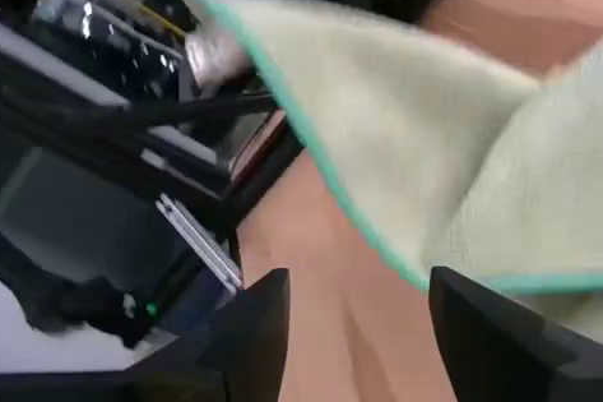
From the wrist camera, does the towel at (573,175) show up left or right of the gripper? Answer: Right, no doubt.
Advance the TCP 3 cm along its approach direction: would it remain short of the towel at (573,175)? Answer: yes
